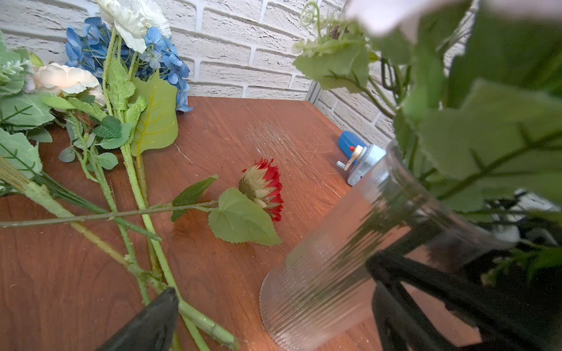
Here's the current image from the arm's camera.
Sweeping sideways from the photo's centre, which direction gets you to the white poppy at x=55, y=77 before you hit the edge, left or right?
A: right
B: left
B: left

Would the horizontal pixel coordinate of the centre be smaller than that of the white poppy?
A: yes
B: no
B: no

